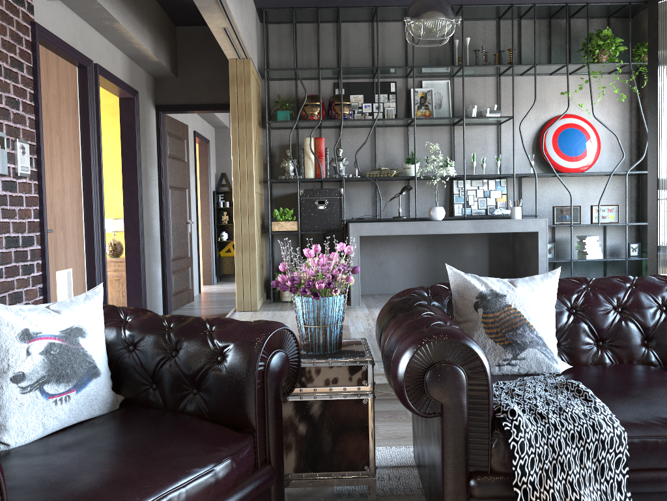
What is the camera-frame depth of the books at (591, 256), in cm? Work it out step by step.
Edges: (577, 256), (602, 256)
Real size parallel to the image plane ≈ 30.0 cm
Size in the image = 602 - 577 = 25 px
Focal length ≈ 580 px
Depth = focal length * real size / size in the image = 580 * 30.0 / 25 = 696.0 cm
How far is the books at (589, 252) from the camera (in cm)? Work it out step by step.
Edges: (577, 251), (601, 251)
Real size parallel to the image plane ≈ 27.9 cm
Size in the image = 601 - 577 = 24 px
Depth = focal length * real size / size in the image = 580 * 27.9 / 24 = 674.2 cm
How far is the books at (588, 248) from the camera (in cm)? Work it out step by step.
Edges: (575, 248), (601, 248)
Real size parallel to the image plane ≈ 30.0 cm
Size in the image = 601 - 575 = 26 px
Depth = focal length * real size / size in the image = 580 * 30.0 / 26 = 669.2 cm
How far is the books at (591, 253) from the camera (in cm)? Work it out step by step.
Edges: (577, 253), (602, 253)
Real size parallel to the image plane ≈ 28.9 cm
Size in the image = 602 - 577 = 25 px
Depth = focal length * real size / size in the image = 580 * 28.9 / 25 = 670.5 cm
